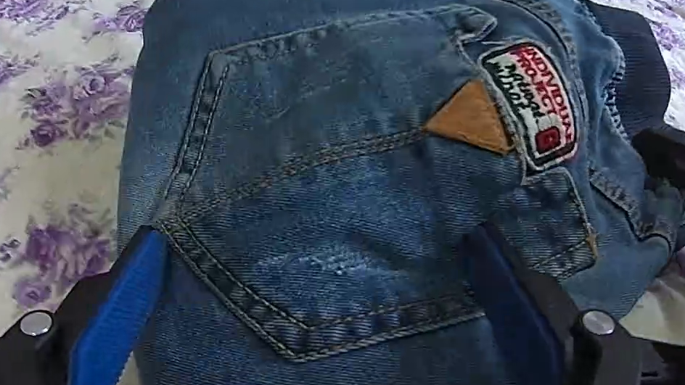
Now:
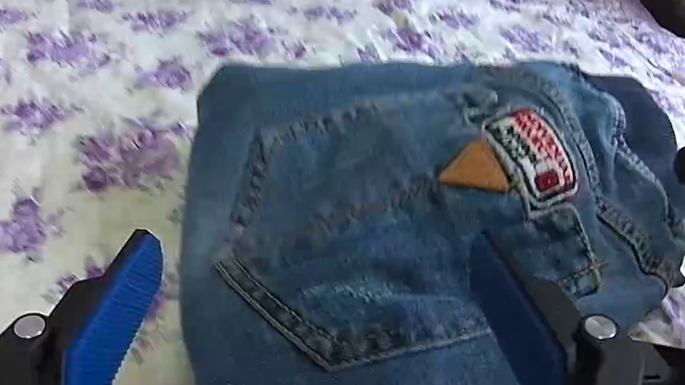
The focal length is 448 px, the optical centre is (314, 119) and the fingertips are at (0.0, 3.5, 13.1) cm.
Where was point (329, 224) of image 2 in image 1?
[290, 173]
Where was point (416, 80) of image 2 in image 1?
out of view
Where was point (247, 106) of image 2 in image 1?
[195, 28]
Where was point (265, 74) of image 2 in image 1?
out of view
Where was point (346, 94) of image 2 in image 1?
[313, 11]
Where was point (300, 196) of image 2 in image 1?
[256, 135]
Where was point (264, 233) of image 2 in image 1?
[213, 182]
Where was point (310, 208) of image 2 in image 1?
[269, 151]
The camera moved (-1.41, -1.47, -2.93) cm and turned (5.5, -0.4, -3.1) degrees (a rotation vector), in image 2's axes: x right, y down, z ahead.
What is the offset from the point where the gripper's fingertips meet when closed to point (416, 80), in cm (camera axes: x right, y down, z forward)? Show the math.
Same point in image 1: out of view, so can't triangulate
Depth by eye ≈ 20.3 cm
Right of the camera ≈ 4.8 cm
Down from the camera ≈ -1.8 cm
From the fingertips = (right, down, depth) - fingertips = (4.8, -1.8, 20.3) - (0.0, 3.5, 13.1) = (4.8, -5.3, 7.2) cm
Between the fingers? no
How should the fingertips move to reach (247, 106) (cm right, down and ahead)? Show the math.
Same point in image 1: (195, 28)
Lens distortion: too large to triangulate
Depth by eye ≈ 18.7 cm
Right of the camera = (x - centre x) × depth / focal length = (247 - 314) × 18.7 / 448 = -2.8 cm
Down from the camera = (y - centre y) × depth / focal length = (106 - 119) × 18.7 / 448 = -0.5 cm
From the fingertips = (right, down, depth) - fingertips = (-2.8, -0.5, 18.7) - (0.0, 3.5, 13.1) = (-2.8, -4.0, 5.6) cm
Between the fingers? no
